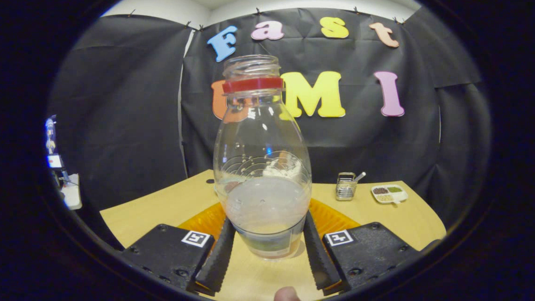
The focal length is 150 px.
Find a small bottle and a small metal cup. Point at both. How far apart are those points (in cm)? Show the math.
Small bottle: pixel (262, 167), depth: about 8.4 cm
Small metal cup: pixel (345, 183), depth: about 50.7 cm
Offset across the image: about 34.6 cm
Depth offset = 50.7 - 8.4 = 42.3 cm
Total distance = sqrt(offset across the image^2 + depth offset^2) = sqrt(34.6^2 + 42.3^2) = 54.6 cm
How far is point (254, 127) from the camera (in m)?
0.08
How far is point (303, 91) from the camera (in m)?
0.77
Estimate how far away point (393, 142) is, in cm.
61.0
